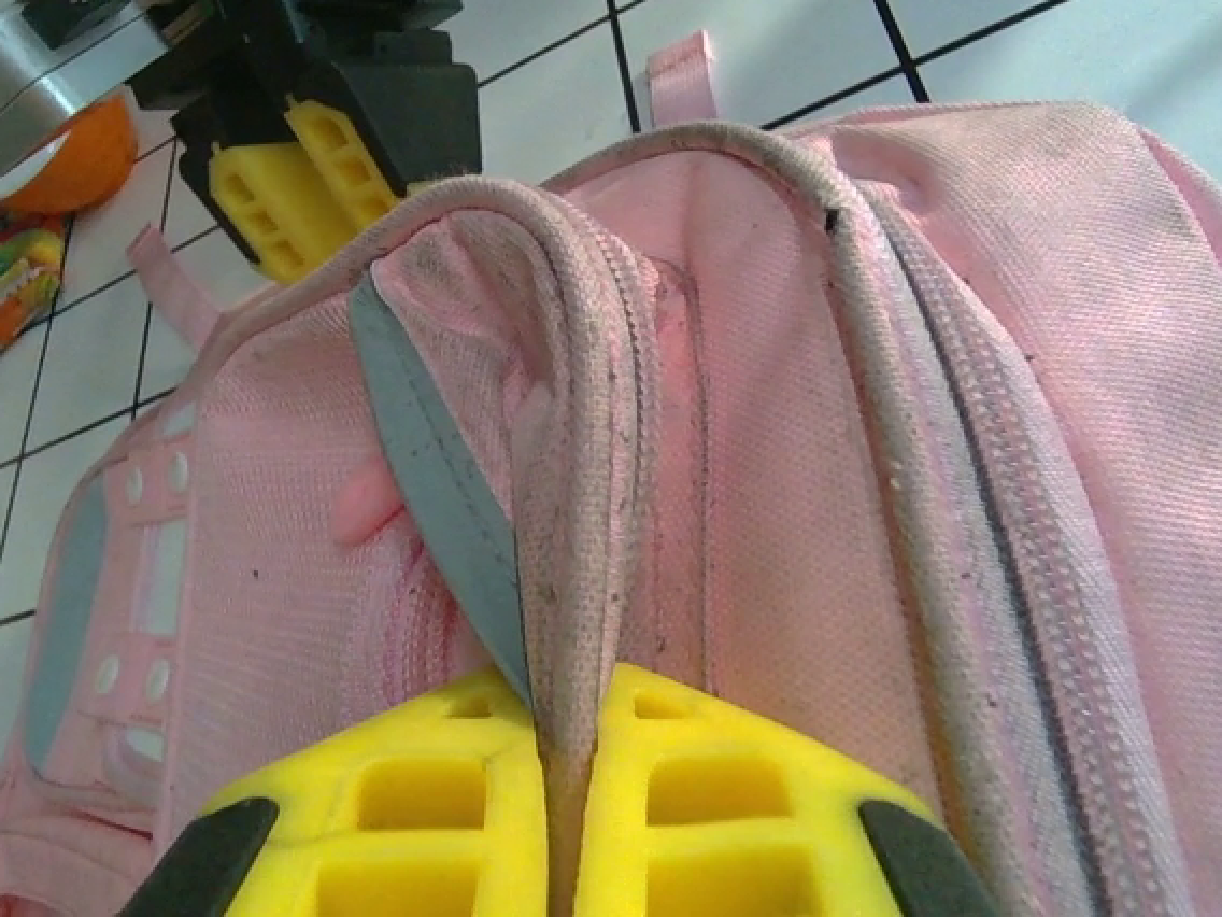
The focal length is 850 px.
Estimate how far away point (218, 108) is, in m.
0.240
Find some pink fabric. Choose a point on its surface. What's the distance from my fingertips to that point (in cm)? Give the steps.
Where the fingertips would meet: at (546, 715), depth ≈ 9.4 cm
Pink fabric: at (678, 67), depth ≈ 34.8 cm
Forward = object depth - fingertip depth = 34.8 - 9.4 = 25.4 cm
Right of the fingertips ≈ 5.8 cm
Down from the fingertips ≈ -17.3 cm
Total distance = sqrt(forward^2 + right^2 + down^2) = sqrt(25.4^2 + 5.8^2 + (-17.3)^2) = 31.3 cm
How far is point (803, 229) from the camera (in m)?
0.114
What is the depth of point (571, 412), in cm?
9.1
